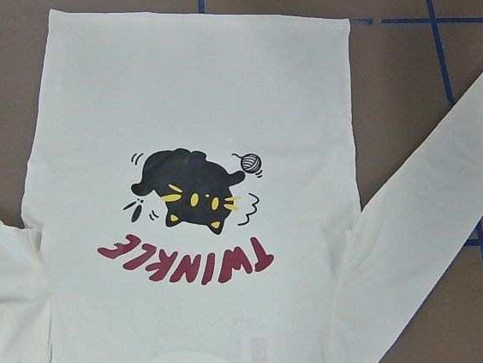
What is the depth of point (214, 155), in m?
0.88
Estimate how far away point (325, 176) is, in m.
0.89
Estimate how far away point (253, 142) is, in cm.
89.6
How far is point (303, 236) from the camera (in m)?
0.84
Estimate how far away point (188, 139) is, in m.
0.89
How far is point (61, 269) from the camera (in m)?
0.81
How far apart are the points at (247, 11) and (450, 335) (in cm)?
60.0
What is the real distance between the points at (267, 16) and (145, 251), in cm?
44.9
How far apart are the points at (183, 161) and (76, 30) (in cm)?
29.9
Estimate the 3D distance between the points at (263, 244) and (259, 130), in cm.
18.2
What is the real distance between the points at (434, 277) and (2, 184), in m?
0.63
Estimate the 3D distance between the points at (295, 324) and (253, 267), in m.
0.10
